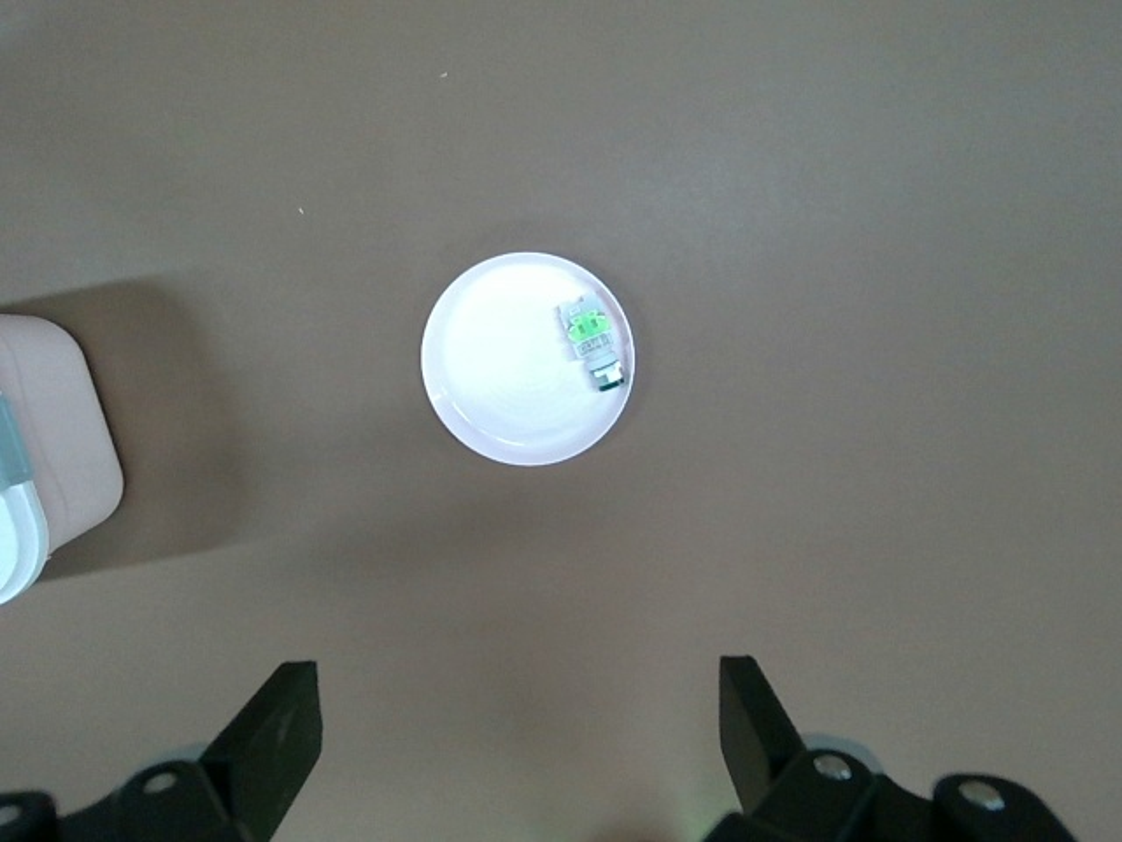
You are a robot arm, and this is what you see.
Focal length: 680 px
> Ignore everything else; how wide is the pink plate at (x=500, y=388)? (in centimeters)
About 18.5 centimeters.
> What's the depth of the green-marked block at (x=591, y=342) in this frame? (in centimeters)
The green-marked block at (x=591, y=342) sits about 56.8 centimeters away.
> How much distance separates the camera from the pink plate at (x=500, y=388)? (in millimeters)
Looks like 603 millimeters.
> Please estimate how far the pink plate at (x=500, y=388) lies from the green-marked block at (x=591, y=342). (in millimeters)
It's about 94 millimeters.
